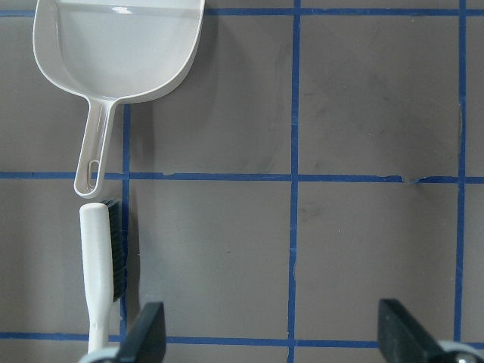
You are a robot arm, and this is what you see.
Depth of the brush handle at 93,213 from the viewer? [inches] 17.8
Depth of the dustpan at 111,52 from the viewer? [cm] 50.6
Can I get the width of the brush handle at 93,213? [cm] 3.4
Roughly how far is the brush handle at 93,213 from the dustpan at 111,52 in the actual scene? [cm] 23.5
